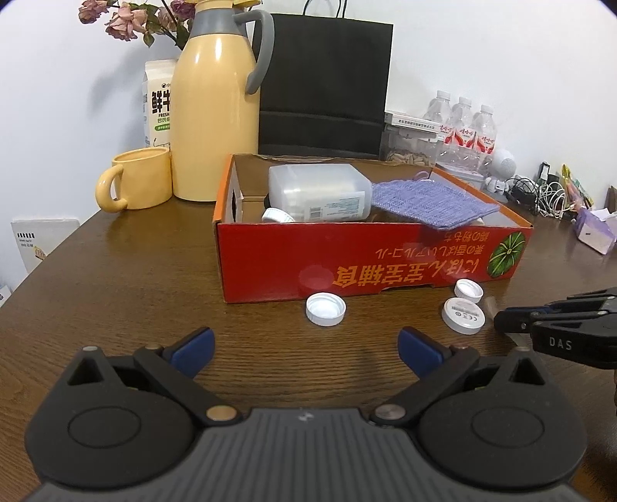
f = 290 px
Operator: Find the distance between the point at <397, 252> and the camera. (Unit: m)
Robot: 0.222
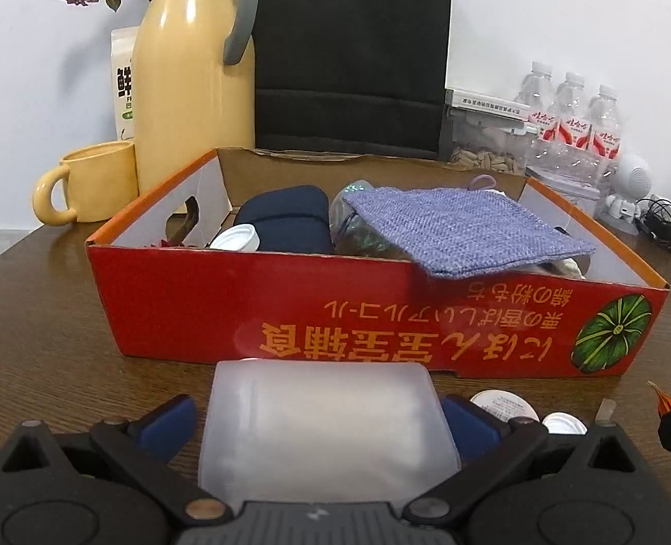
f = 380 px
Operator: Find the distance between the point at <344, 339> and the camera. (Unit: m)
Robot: 0.180
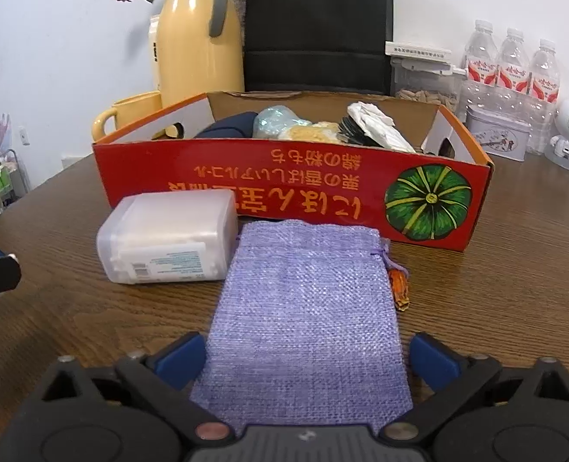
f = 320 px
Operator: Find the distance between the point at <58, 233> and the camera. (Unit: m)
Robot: 0.269
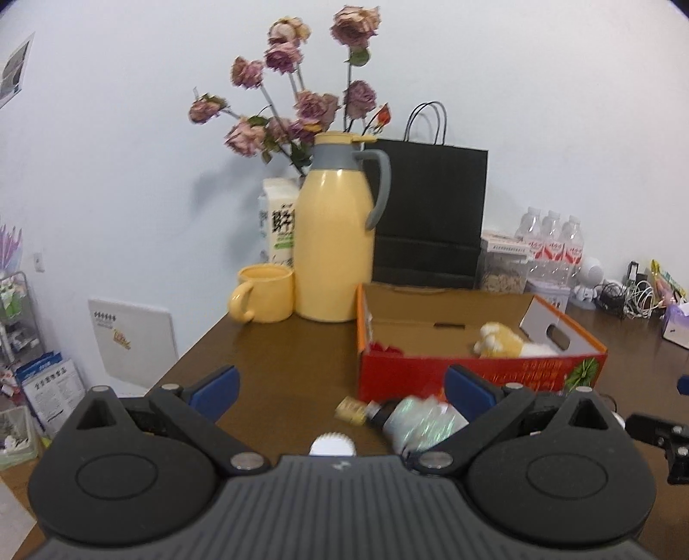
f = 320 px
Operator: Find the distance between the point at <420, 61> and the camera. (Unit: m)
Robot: 0.604
